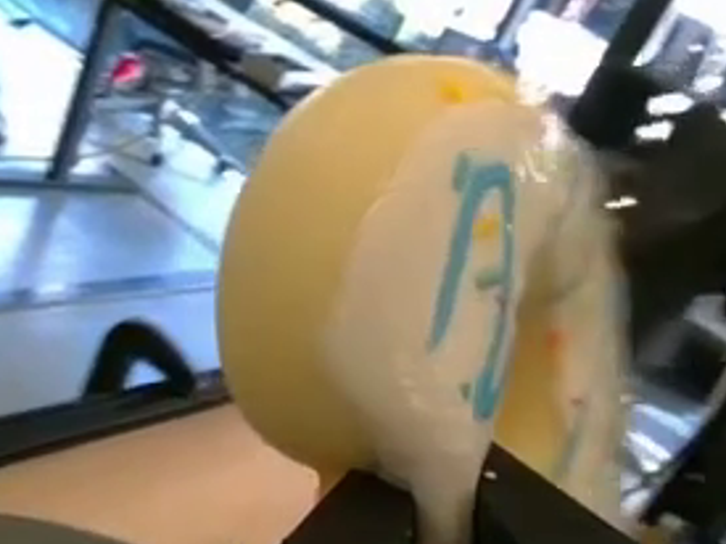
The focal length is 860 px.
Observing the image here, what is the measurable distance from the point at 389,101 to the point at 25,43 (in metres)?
4.67

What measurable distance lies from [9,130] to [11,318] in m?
1.43

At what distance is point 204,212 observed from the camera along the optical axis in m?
3.61

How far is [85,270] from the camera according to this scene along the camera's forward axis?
277.0 cm

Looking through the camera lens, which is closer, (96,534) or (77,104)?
(96,534)

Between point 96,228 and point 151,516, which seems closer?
point 151,516

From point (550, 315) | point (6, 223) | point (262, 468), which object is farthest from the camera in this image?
point (6, 223)

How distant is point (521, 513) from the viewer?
3.22 inches

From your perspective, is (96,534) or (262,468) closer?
(96,534)

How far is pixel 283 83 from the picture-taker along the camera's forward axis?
2.19 m

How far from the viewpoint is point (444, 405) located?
0.09 meters

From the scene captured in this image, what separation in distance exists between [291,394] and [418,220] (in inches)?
0.95

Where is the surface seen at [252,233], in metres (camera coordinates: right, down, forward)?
(-0.013, -0.004, 0.098)

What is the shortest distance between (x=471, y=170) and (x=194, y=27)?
236.7 centimetres

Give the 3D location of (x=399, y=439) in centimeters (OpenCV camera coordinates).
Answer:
(0.4, 1.8, 9.2)

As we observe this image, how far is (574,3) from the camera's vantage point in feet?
11.42

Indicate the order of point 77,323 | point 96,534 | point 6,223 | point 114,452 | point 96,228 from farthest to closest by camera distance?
point 96,228
point 6,223
point 77,323
point 114,452
point 96,534

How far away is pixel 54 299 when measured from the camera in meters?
2.51

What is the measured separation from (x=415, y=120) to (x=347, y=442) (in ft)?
0.12

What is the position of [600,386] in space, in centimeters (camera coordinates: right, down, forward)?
(3.4, 1.7, 12.2)

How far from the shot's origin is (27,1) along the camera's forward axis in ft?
13.96

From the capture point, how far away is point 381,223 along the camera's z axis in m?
0.09

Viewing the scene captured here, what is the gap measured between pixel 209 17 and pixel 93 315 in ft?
3.07
